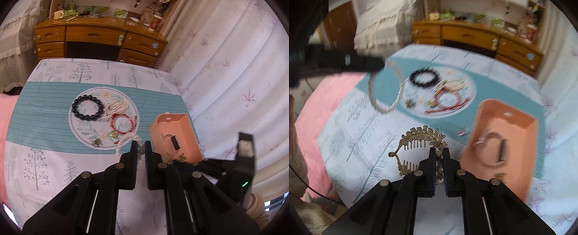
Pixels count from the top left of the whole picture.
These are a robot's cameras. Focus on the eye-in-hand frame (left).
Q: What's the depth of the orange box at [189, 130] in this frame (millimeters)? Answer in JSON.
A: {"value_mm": 333}
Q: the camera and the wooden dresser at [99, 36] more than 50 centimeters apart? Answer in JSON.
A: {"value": true}
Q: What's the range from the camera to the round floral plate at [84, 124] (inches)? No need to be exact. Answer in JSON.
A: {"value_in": 10}
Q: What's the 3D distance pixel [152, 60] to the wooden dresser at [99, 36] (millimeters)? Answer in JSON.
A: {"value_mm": 507}
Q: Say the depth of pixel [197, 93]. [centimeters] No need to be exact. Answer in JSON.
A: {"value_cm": 54}
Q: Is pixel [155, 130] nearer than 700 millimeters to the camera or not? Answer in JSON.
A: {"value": true}
